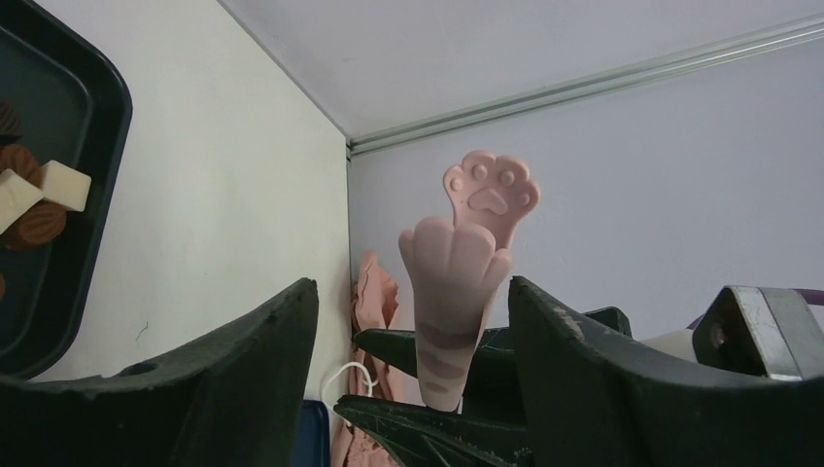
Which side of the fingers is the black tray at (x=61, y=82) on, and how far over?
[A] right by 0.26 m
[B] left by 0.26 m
B
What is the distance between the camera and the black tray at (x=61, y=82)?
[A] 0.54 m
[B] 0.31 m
B
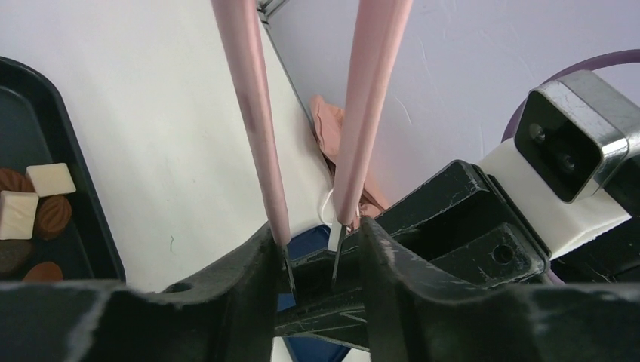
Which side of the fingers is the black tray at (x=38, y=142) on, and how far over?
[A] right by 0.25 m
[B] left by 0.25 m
B
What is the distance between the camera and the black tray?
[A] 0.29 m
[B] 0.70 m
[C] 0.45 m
A
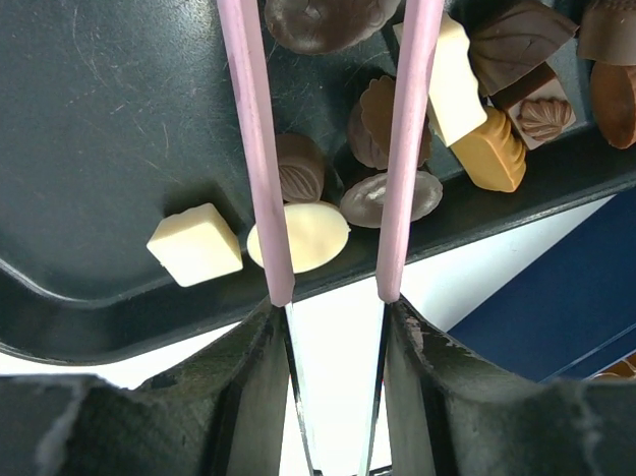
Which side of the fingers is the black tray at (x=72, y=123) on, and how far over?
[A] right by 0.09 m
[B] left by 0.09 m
B
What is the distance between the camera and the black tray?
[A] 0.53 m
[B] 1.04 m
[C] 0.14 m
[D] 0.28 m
C
